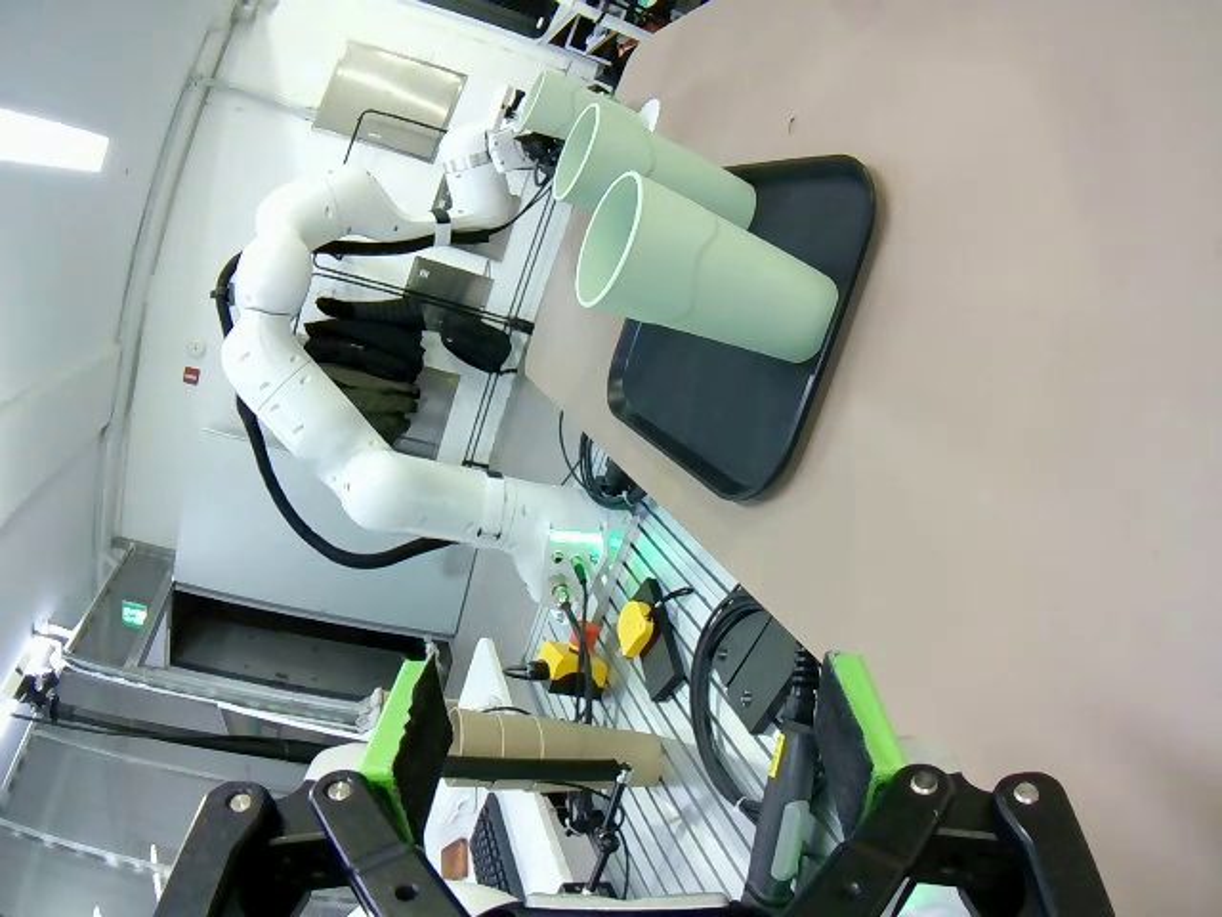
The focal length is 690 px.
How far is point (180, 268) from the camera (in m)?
3.64
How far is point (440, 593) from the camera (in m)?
4.69
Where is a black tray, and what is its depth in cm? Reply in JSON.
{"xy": [722, 409], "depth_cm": 54.7}
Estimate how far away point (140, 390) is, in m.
3.80
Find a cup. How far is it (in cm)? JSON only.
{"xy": [669, 262], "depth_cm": 37.5}
